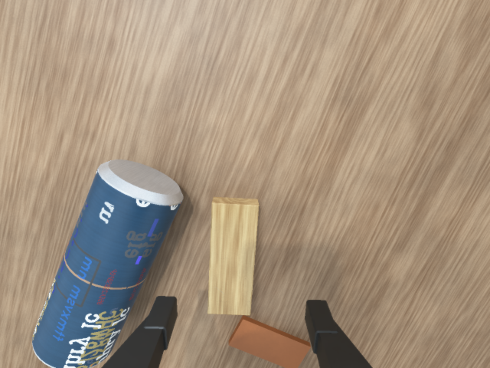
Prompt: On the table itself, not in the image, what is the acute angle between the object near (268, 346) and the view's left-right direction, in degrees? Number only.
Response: 26

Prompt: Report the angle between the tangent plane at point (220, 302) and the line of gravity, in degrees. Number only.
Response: 90

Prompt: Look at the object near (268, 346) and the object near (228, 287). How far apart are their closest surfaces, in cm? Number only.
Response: 1.1

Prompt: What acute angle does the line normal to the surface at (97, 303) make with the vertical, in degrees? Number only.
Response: 18

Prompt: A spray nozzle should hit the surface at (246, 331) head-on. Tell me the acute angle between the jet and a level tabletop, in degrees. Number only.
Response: 90

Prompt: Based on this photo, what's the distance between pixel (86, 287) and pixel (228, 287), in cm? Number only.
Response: 9.2

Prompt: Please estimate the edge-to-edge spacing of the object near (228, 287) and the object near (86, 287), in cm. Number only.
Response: 2.0

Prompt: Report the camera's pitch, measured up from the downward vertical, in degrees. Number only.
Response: 14

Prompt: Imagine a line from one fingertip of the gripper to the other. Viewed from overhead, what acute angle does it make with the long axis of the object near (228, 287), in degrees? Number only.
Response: 88

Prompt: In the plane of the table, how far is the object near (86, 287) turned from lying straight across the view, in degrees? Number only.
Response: 63

